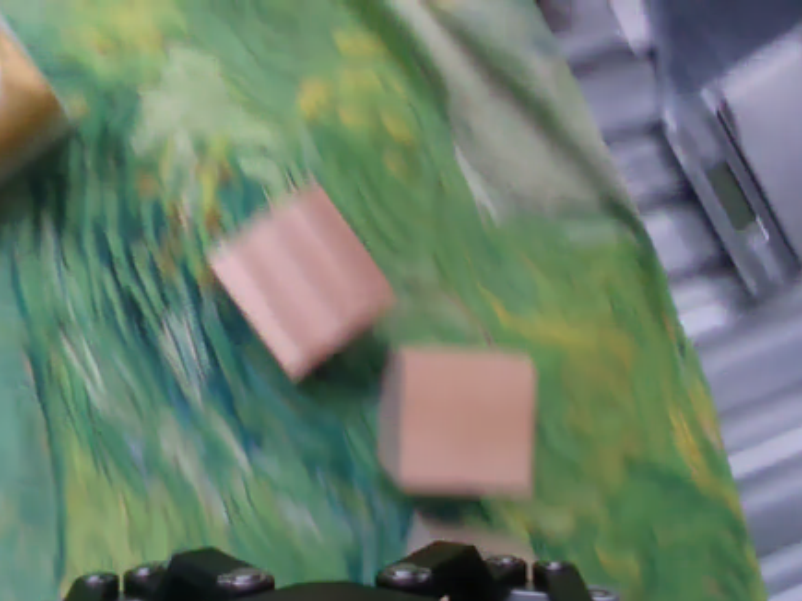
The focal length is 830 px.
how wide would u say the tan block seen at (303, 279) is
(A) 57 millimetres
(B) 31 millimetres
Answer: A
